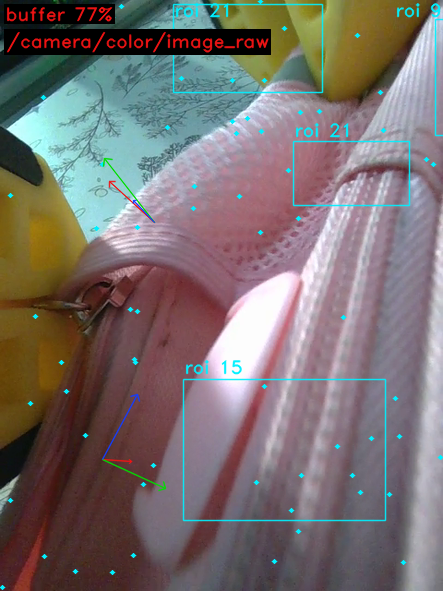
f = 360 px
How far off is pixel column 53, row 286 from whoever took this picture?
67 mm.
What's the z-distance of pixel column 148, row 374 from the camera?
71 mm.
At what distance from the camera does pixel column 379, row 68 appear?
100 mm.
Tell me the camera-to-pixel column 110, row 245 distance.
73 mm.
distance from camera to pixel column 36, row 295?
61 mm.
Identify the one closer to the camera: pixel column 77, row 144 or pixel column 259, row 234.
Pixel column 259, row 234.
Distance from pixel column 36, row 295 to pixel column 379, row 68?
107 mm.
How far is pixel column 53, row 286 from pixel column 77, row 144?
163 mm.
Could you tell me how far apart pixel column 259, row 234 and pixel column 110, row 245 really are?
35 mm.
